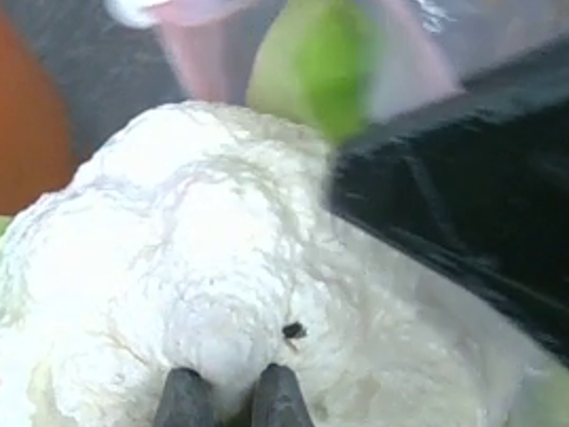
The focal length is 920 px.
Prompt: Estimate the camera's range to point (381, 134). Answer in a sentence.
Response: Its depth is about 0.133 m.

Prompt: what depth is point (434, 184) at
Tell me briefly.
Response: 0.128 m from the camera.

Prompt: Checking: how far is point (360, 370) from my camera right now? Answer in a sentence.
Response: I'd estimate 0.146 m.

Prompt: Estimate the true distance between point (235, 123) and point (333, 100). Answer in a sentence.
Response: They're about 0.018 m apart.

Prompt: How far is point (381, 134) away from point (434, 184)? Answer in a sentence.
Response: It's about 0.011 m.

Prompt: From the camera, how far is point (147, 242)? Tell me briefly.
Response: Somewhere near 0.148 m.

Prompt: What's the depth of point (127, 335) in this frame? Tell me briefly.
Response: 0.143 m.

